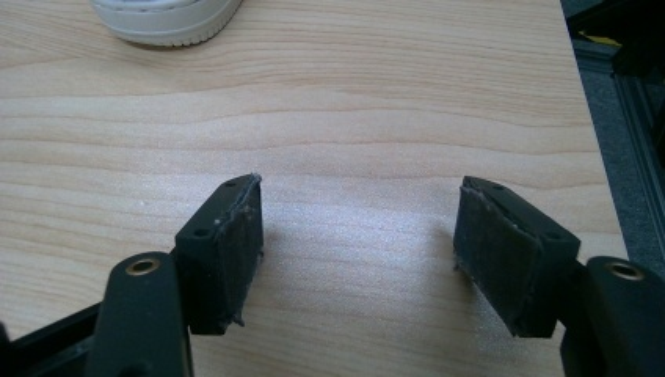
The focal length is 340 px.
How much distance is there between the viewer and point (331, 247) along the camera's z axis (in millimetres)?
107

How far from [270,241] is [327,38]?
0.097 metres

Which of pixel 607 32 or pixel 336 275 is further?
pixel 607 32

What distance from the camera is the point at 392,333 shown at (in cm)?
9.5

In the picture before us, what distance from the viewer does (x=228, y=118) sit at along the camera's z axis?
131 mm

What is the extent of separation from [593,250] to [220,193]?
0.374ft

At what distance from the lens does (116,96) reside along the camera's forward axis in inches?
5.34

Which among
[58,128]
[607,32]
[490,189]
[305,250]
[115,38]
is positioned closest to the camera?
[490,189]

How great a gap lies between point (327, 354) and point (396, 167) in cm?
6.5

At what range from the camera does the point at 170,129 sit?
12.8 centimetres

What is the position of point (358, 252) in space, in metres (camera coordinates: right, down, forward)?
(0.008, 0.020, 0.106)

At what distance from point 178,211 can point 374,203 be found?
0.065 metres

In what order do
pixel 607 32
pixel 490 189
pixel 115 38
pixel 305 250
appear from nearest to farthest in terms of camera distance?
pixel 490 189
pixel 305 250
pixel 115 38
pixel 607 32

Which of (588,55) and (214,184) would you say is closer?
(214,184)

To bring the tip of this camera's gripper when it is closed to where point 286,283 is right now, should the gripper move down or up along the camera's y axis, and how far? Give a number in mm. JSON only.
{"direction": "down", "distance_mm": 22}

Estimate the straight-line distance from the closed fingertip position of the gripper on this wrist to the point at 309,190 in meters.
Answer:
0.018

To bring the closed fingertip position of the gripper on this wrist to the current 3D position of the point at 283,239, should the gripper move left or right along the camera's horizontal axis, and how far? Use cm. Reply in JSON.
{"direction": "left", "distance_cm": 2.4}

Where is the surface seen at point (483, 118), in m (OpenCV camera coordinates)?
(0.059, -0.027, 0.132)

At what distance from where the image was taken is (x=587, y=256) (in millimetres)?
106

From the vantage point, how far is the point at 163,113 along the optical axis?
131 mm

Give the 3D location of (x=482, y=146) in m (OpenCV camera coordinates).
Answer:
(0.056, -0.015, 0.126)

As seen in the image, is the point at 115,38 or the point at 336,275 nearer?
the point at 336,275

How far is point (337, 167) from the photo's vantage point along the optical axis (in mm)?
121

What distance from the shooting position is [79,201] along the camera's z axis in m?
0.113

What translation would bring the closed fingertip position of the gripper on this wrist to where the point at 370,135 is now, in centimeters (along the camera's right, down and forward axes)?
(0.6, -2.6, 1.5)

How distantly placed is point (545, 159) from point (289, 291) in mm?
102
